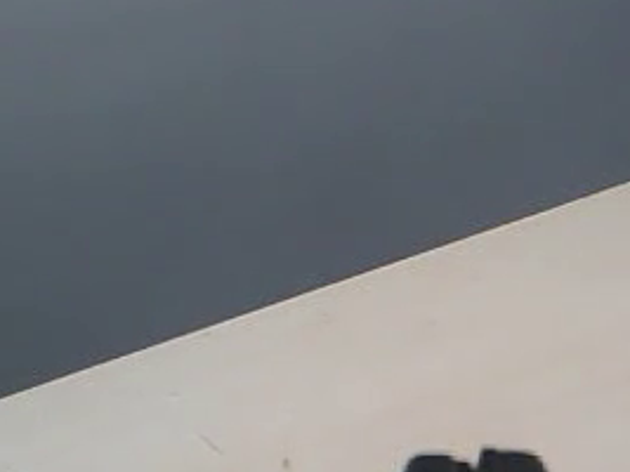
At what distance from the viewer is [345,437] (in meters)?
0.547

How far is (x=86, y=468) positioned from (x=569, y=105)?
0.476 m

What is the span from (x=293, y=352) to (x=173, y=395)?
0.223ft

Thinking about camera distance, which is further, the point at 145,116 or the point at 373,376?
the point at 145,116

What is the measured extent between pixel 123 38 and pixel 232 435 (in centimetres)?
36.7

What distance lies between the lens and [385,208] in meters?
0.914

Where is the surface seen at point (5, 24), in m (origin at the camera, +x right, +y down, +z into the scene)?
(-0.209, -0.145, 0.842)

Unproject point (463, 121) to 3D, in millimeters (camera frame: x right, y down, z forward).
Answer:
(114, -89, 893)

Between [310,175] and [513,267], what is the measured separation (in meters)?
0.294

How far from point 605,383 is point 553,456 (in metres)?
0.052

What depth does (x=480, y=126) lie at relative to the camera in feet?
2.939

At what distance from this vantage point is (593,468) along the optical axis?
0.460 meters

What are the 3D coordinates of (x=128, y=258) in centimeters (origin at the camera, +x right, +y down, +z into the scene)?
(-13.9, 1.7, 91.1)

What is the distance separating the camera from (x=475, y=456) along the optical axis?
19.50 inches

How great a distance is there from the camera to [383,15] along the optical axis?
2.808ft

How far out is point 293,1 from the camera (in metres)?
0.847

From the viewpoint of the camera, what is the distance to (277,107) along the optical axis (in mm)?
876

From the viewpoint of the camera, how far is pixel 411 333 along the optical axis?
610mm

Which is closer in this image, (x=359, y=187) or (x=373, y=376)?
(x=373, y=376)

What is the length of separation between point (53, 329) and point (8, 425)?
25.0 centimetres

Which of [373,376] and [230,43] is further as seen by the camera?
[230,43]
